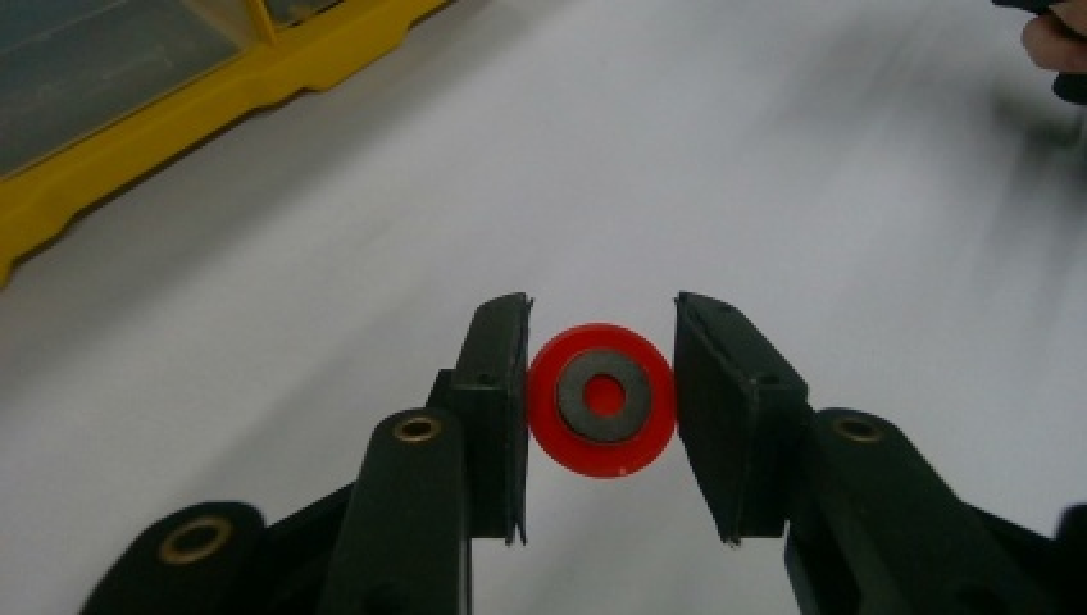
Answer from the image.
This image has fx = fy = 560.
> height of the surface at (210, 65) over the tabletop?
About 2.6 cm
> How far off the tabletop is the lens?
About 17.4 cm
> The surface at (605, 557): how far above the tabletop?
About 0.0 cm
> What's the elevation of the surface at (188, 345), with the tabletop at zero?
About 0.0 cm
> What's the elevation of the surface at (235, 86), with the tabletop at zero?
About 2.2 cm
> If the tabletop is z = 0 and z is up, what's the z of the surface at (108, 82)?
About 3.8 cm
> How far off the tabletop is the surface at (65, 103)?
About 3.8 cm
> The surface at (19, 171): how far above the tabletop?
About 2.6 cm
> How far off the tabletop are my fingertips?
About 7.4 cm
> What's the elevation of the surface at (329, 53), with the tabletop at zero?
About 1.7 cm
